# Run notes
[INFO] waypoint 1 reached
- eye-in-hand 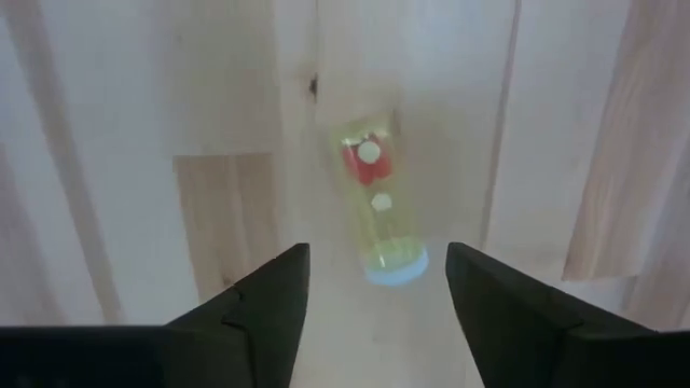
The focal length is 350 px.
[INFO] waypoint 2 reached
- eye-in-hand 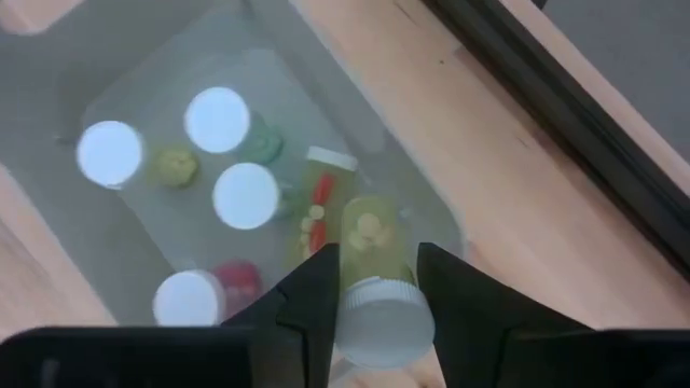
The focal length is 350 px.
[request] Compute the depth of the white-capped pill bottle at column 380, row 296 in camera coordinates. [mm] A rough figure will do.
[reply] About 80 millimetres
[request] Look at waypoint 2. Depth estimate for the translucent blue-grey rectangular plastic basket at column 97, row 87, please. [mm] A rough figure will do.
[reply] About 199 millimetres
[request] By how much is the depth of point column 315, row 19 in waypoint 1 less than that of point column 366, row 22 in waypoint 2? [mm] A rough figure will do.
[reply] 78 millimetres
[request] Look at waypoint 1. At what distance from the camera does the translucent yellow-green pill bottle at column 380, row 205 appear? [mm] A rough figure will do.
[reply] About 153 millimetres
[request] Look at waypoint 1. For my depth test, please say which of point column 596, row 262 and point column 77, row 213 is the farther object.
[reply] Point column 596, row 262
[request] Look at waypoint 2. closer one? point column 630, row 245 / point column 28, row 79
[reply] Point column 28, row 79
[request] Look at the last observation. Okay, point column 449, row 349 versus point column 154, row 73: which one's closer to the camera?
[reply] Point column 449, row 349
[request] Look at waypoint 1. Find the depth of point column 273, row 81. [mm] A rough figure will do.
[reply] About 130 millimetres
